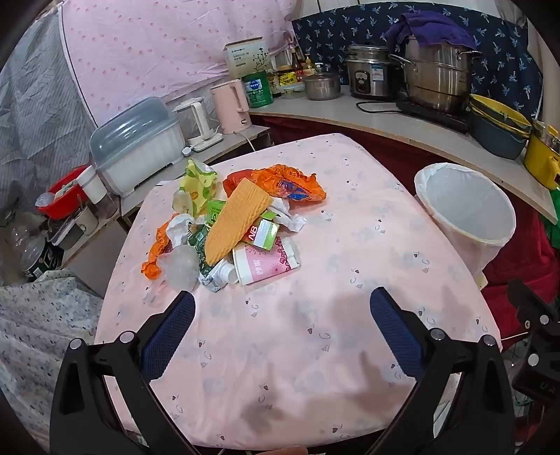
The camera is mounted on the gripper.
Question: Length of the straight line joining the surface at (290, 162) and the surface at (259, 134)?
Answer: ~40.1 centimeters

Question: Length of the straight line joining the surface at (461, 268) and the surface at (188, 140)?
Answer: ~102.1 centimeters

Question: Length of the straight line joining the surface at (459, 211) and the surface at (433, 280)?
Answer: ~34.4 centimeters

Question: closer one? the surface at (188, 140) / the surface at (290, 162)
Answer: the surface at (290, 162)

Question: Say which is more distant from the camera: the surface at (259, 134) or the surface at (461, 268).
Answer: the surface at (259, 134)

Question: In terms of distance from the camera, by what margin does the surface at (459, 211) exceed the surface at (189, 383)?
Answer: ~21.6 centimeters

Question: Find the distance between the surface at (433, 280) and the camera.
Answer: ~23.5 centimeters

